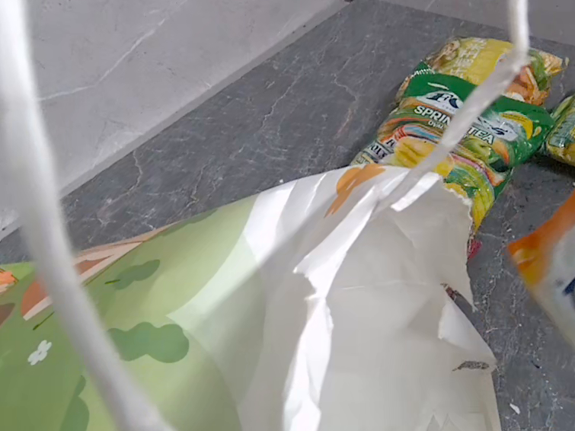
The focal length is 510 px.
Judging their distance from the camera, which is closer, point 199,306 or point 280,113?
point 199,306

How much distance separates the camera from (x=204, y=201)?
0.472 metres

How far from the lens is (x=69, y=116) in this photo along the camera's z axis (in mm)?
511

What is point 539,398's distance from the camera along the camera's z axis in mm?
310

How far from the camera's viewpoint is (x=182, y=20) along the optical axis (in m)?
0.581

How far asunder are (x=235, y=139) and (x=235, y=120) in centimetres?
3.3

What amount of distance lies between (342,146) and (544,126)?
17.8 centimetres

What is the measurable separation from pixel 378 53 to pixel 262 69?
0.142 metres

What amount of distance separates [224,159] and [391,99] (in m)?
0.193

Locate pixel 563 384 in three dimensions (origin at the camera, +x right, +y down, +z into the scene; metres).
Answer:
(0.175, 0.101, 0.316)

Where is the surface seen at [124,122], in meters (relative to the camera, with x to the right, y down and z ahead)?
(-0.174, -0.090, 0.558)

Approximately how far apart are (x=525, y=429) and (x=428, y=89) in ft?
0.991

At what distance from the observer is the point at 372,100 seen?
0.571 m

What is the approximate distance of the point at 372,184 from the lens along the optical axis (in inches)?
6.02

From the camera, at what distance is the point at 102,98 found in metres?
0.533

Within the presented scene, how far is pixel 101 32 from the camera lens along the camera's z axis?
51.1 centimetres

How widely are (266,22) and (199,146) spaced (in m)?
0.233

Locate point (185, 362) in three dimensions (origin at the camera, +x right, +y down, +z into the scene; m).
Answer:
(-0.029, 0.039, 0.139)

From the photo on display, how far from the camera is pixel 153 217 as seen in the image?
0.461 metres
